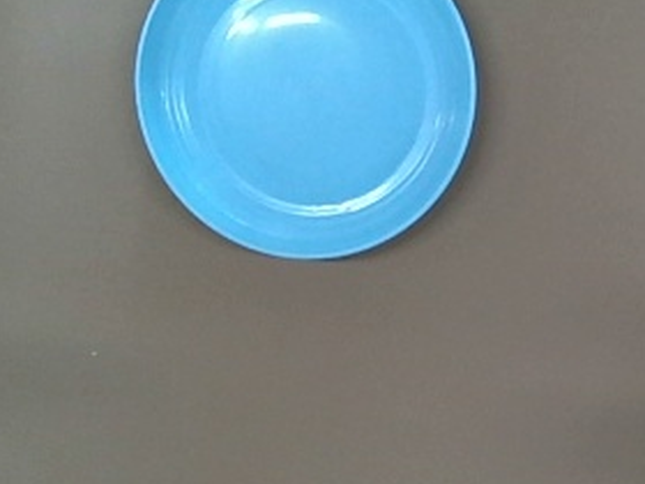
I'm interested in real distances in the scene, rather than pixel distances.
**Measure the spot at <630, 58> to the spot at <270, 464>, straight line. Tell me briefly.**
Around 345 mm, point to point.

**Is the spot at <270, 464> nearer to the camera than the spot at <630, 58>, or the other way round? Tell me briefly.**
Closer: the spot at <630, 58>

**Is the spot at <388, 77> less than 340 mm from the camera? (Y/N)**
N.

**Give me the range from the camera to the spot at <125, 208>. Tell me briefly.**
Close to 579 mm.

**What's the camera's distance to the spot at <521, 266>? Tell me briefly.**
547 mm from the camera.

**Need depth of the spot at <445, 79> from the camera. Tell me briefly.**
Estimated at 525 mm.

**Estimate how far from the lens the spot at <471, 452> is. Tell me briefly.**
About 572 mm.

